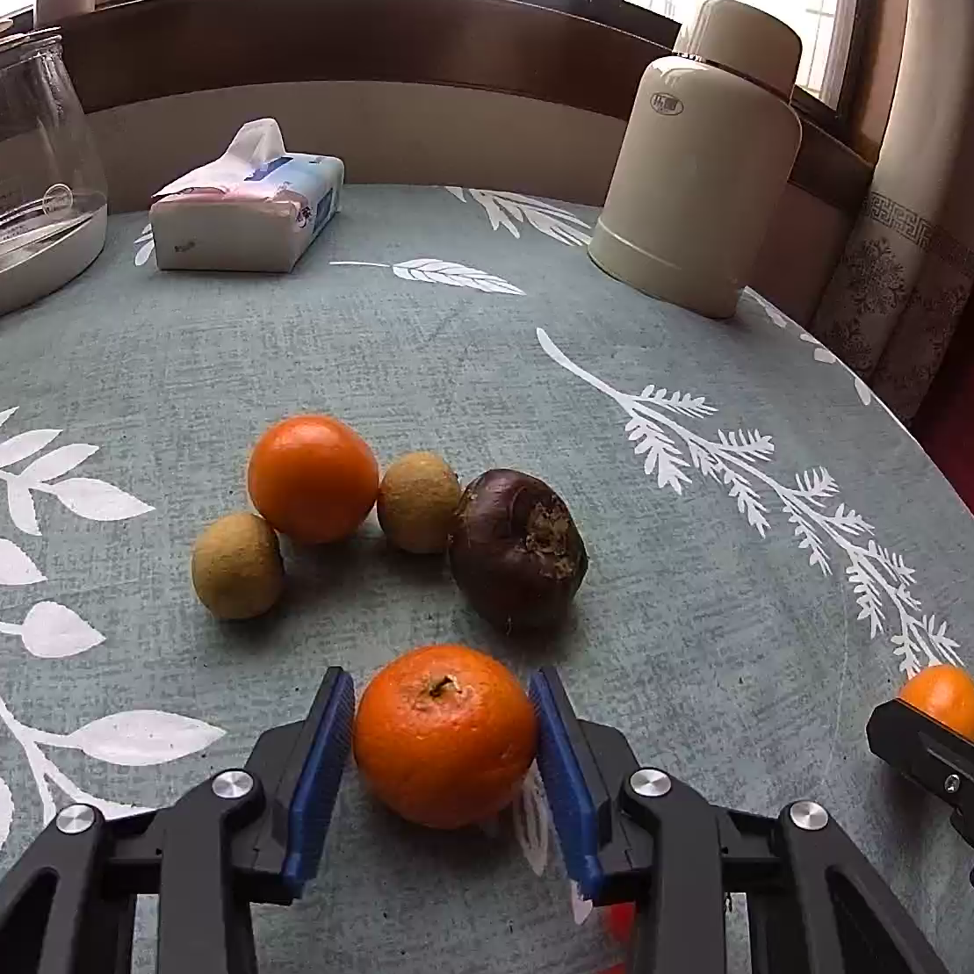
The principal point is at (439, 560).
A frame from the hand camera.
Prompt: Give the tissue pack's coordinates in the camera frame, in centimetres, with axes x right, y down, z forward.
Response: (-10.3, -18.5, 24.4)

